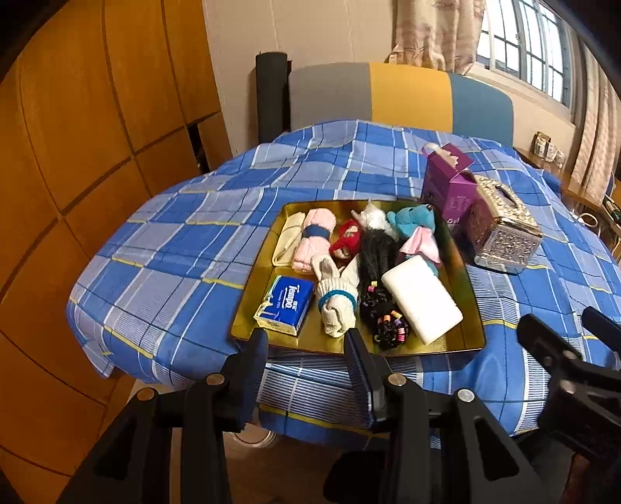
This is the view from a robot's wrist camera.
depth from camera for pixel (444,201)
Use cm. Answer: ~32.7 centimetres
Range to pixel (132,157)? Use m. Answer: ~0.657 metres
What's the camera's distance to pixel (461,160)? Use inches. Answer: ~11.4 inches
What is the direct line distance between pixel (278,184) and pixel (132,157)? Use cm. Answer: ~63.6 centimetres
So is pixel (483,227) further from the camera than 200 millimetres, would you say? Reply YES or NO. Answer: YES
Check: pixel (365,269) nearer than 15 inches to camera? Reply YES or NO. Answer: YES
